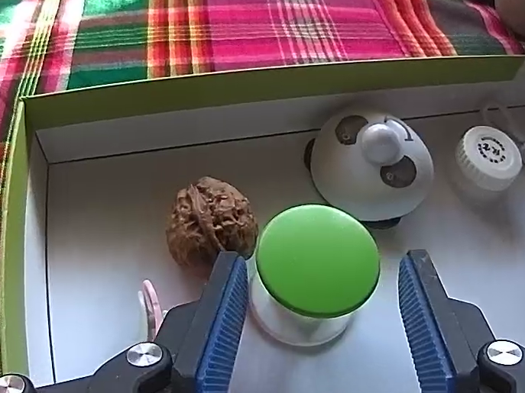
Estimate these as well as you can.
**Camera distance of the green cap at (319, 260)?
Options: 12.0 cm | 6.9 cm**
12.0 cm

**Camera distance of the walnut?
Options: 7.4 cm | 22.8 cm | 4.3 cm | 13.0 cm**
13.0 cm

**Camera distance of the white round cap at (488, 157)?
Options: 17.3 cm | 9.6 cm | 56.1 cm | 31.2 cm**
17.3 cm

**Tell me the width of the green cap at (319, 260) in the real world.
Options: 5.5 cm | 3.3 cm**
3.3 cm

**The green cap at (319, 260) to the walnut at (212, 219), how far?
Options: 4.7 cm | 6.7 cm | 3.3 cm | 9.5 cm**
3.3 cm

